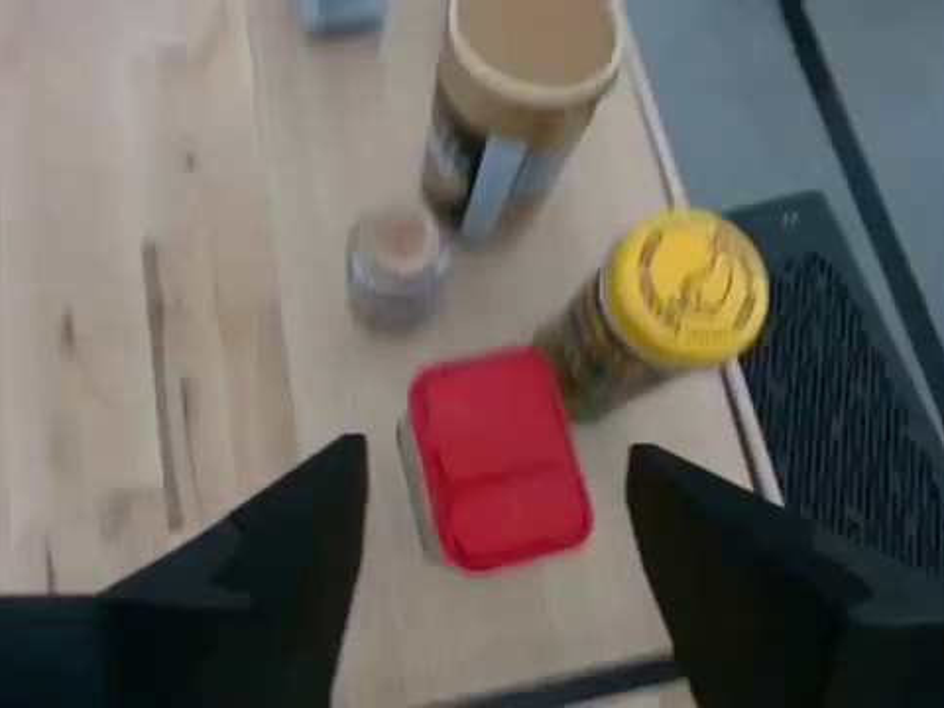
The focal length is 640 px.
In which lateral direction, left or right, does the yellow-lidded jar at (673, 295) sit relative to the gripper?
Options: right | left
right
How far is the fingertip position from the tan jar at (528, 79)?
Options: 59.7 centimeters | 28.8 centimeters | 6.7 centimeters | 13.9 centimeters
13.9 centimeters
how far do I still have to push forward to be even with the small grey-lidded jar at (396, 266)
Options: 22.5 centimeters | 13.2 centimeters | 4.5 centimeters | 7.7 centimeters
13.2 centimeters
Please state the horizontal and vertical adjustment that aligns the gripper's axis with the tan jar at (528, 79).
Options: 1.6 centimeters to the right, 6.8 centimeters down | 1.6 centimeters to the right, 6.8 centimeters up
1.6 centimeters to the right, 6.8 centimeters up
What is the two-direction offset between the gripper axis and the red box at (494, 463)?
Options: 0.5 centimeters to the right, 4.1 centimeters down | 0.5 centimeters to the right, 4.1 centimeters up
0.5 centimeters to the right, 4.1 centimeters down
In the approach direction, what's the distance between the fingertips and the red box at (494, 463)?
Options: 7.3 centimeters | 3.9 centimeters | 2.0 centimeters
7.3 centimeters
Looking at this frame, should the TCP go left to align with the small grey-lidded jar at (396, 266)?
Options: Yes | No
Yes
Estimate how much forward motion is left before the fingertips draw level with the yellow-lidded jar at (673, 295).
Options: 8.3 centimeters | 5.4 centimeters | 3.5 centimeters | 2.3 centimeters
8.3 centimeters
